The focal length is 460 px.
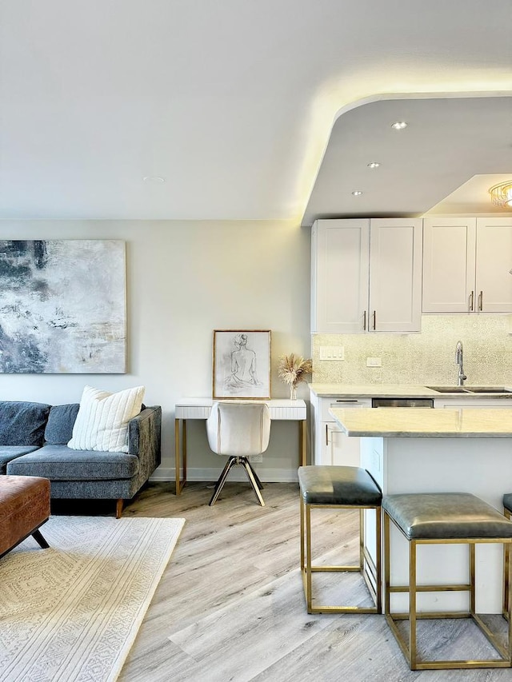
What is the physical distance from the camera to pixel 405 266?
392 cm

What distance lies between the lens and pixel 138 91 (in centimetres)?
216

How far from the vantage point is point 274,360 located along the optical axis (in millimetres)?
4430

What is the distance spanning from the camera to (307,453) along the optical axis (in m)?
4.41

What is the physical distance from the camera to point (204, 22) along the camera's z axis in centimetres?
168

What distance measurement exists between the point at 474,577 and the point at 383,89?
2372 mm

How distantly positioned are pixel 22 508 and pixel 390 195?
3188 mm

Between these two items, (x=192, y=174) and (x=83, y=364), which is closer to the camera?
(x=192, y=174)

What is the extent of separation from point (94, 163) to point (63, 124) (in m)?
0.56

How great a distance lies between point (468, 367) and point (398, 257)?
50.6 inches

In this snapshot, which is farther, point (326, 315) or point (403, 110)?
point (326, 315)

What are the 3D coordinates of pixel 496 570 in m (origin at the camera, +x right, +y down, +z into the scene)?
(1.17, 1.11, 2.21)

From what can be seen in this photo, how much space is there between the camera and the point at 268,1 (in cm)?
158

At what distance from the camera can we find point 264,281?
4.44 metres

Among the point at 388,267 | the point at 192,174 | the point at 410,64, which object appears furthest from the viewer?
the point at 388,267

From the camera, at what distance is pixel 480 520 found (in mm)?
1802

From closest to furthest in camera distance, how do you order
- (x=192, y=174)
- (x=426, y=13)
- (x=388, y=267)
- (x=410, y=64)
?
(x=426, y=13), (x=410, y=64), (x=192, y=174), (x=388, y=267)

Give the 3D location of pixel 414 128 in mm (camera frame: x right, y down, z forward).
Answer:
(775, -1039, 2229)

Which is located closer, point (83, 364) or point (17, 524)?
point (17, 524)

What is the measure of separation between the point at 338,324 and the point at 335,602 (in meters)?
2.25

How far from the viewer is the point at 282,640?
2.01m

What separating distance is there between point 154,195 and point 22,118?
4.40 ft

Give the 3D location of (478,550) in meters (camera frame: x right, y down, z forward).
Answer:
(1.07, 1.01, 2.21)
